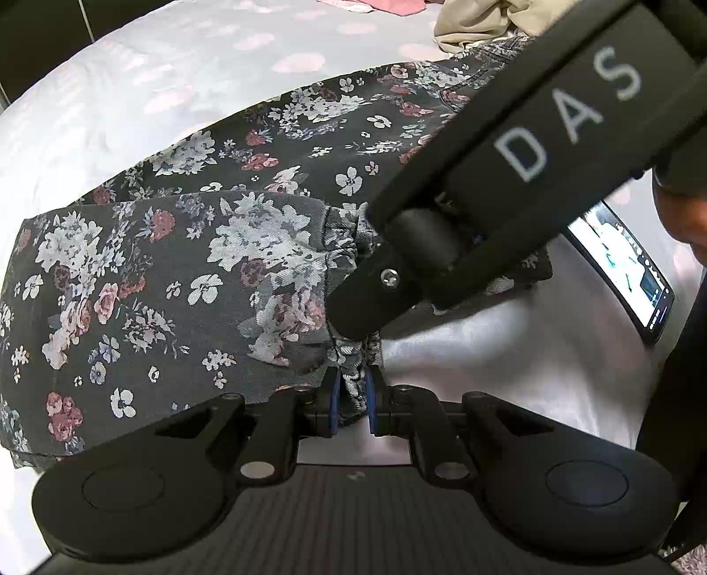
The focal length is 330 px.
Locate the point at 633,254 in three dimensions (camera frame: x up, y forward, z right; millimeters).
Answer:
(36, 198, 226)

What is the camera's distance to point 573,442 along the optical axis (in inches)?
2.44

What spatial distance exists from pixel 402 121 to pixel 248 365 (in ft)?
0.69

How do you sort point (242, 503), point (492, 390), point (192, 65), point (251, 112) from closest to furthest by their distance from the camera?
point (242, 503) < point (492, 390) < point (251, 112) < point (192, 65)

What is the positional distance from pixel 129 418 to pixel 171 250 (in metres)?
0.11

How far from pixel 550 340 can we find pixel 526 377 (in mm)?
31

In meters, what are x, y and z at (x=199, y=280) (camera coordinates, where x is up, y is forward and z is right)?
(0.010, 0.174, -0.089)

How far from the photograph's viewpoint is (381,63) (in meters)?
0.35

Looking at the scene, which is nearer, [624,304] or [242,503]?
[242,503]

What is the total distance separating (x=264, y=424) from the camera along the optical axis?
0.08 metres

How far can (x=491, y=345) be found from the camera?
0.582ft

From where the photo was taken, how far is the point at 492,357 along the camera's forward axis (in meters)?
0.17

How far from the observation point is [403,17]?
476 mm

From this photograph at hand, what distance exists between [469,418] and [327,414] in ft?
0.14

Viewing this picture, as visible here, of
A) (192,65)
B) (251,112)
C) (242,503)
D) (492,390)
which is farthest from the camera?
(192,65)

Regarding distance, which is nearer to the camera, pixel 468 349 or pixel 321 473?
pixel 321 473

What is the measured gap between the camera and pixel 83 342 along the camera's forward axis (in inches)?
6.55

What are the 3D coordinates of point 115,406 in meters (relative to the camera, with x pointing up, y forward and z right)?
(-0.066, 0.155, -0.147)

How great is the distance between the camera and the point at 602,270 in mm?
192

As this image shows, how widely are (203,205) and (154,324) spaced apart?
3.14 inches

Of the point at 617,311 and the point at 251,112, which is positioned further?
the point at 251,112

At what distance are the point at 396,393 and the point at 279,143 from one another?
0.22 meters

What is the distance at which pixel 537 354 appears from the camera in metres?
0.17
